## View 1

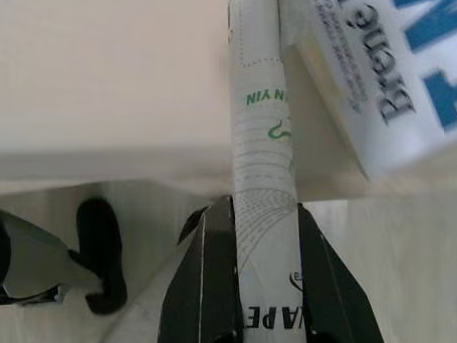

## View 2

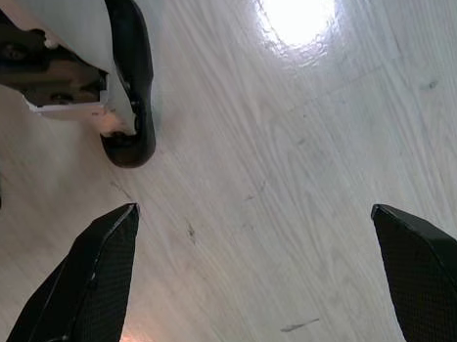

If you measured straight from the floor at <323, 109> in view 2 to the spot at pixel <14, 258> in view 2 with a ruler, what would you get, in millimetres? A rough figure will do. 434 mm.
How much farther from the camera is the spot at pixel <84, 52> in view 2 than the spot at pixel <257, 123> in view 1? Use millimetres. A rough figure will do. 125 mm.
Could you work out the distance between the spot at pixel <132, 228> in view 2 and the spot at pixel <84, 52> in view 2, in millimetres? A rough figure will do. 127 mm.
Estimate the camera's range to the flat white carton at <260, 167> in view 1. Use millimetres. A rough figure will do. 80 mm.
